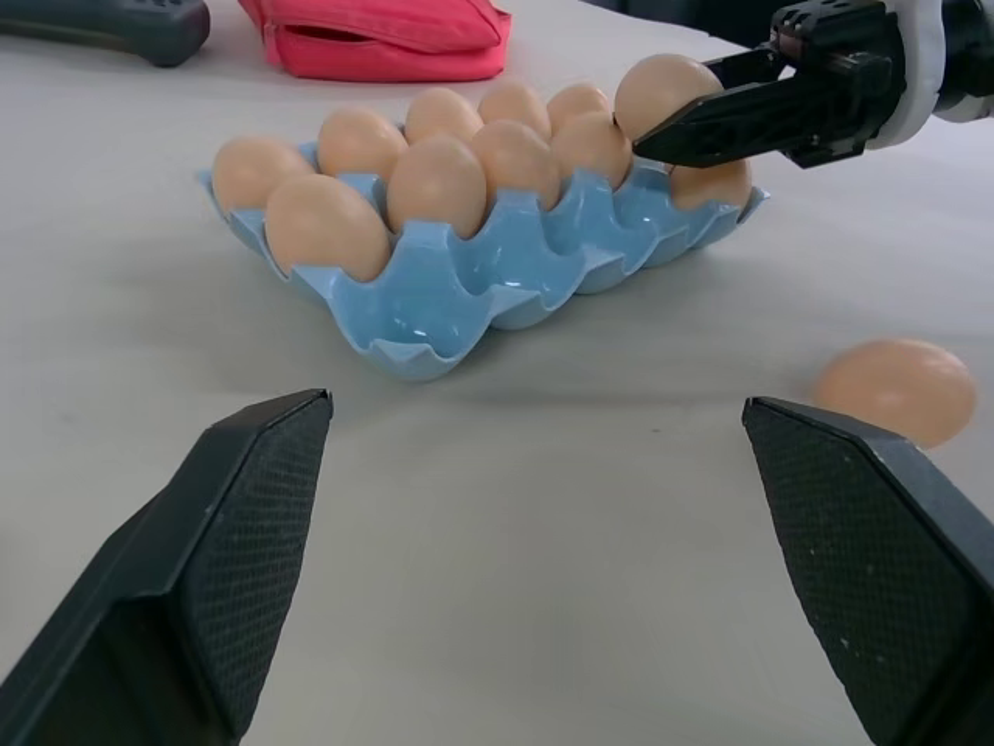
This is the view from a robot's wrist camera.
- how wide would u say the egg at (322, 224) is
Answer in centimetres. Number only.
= 4
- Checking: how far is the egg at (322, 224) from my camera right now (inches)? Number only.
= 8
